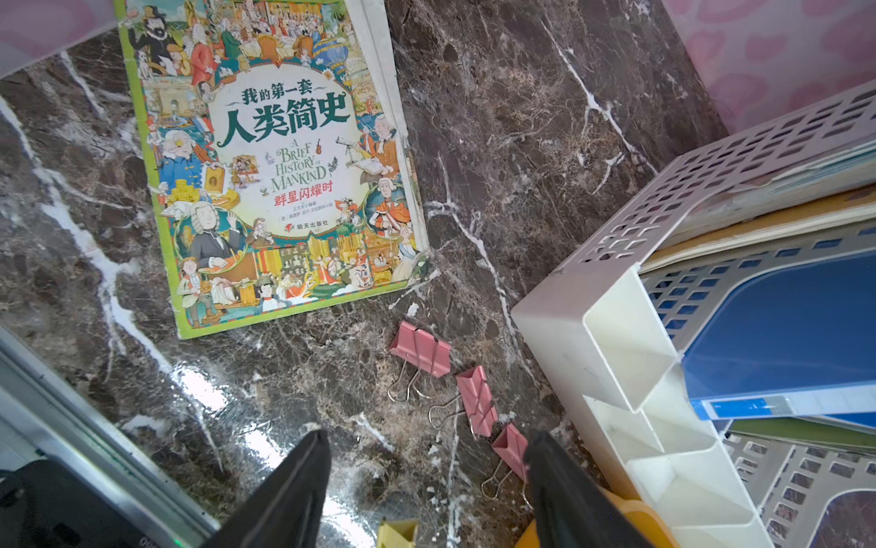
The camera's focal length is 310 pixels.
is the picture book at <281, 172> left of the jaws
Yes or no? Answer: Yes.
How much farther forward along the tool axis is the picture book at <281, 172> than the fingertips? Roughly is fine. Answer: 7 inches.
